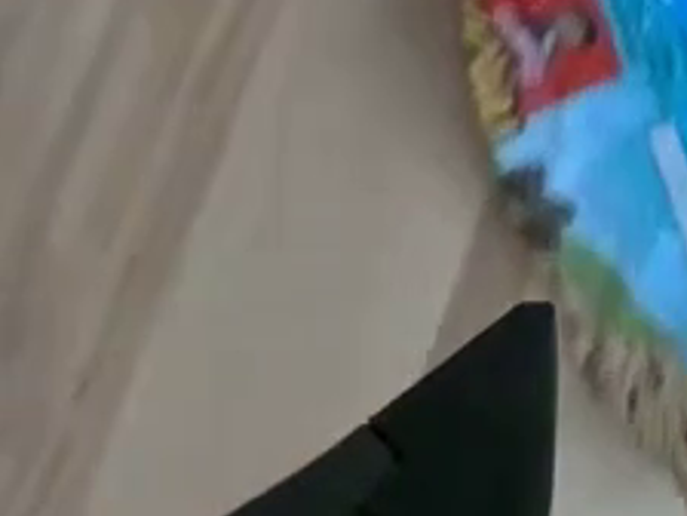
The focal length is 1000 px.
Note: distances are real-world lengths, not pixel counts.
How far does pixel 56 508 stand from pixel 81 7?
7.4 cm

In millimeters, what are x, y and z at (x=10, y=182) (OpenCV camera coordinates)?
(-45, -11, 154)

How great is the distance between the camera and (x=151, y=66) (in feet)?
0.510

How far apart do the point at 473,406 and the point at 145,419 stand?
0.097m

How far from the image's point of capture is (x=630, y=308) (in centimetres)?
17.2

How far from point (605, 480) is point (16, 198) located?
11.8cm

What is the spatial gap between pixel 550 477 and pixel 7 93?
0.315 feet

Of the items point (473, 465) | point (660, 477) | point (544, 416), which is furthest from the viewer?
point (660, 477)

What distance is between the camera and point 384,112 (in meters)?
0.167

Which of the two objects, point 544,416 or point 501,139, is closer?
point 544,416

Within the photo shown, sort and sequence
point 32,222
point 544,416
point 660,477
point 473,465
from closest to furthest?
point 473,465, point 544,416, point 32,222, point 660,477

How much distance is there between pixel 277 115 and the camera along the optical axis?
0.532ft

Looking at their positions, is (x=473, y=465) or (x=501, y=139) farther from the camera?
(x=501, y=139)

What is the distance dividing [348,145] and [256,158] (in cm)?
1.5

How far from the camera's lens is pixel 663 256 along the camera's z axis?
0.167 meters

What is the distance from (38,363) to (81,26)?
0.049m

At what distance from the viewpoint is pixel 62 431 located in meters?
0.163

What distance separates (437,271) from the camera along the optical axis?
17.6 cm

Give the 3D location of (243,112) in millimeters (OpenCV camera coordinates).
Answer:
(-15, -23, 161)

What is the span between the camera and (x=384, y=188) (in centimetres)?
17.0

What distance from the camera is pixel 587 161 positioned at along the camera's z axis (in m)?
0.161

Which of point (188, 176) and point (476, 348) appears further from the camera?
point (188, 176)

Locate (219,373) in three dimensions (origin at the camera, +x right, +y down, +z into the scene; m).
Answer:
(-0.018, 0.018, 0.168)
